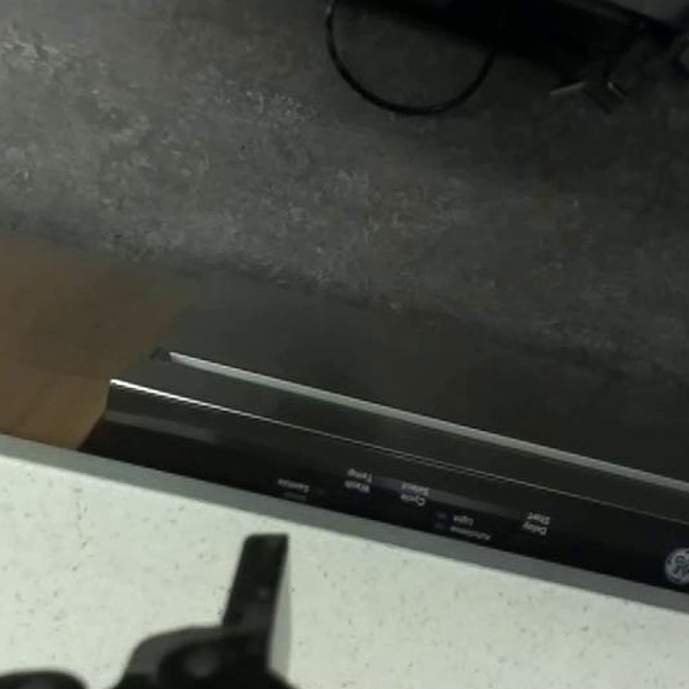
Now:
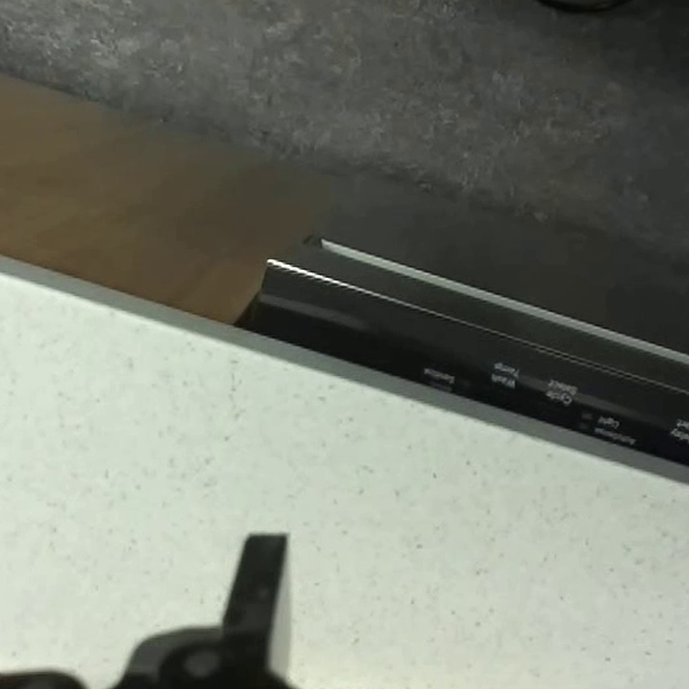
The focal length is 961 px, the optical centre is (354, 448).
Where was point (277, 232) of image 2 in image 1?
[125, 342]
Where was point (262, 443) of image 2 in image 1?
[113, 570]
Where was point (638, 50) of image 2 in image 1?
[474, 148]
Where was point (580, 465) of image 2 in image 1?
[436, 568]
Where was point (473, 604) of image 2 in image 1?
out of view
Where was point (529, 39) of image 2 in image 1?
[371, 140]
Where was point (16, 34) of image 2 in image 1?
out of view
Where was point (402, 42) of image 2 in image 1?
[249, 145]
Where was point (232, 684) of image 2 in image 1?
on the gripper
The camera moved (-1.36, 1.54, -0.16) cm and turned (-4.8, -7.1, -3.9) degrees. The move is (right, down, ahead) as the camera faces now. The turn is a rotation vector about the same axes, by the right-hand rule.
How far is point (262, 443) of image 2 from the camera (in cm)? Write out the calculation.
Same point in image 1: (113, 570)
Lens distortion: small
With the camera's turn undone = (113, 570) rotated by (4.8, 7.1, 3.9) degrees = (233, 475)
Parallax in y = 475 - 443 = 32 px
Pixels from centre = 475 - 448 = 27 px
Depth = (focal length × move down - pixels from centre × move ahead) / parallax = (961 × 1.54 - 27 × (-0.16)) / 32 = (1479.94 - (-4.32)) / 32 = 1484.26 / 32 = 46.4 cm
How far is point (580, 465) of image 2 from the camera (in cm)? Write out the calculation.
Same point in image 1: (436, 568)
Lens distortion: small
With the camera's turn undone = (436, 568) rotated by (4.8, 7.1, 3.9) degrees = (551, 498)
Parallax in y = 498 - 465 = 33 px
Pixels from centre = 498 - 448 = 50 px
Depth = (focal length × move down - pixels from centre × move ahead) / parallax = (961 × 1.54 - 50 × (-0.16)) / 33 = (1479.94 - (-8)) / 33 = 1487.94 / 33 = 45.1 cm
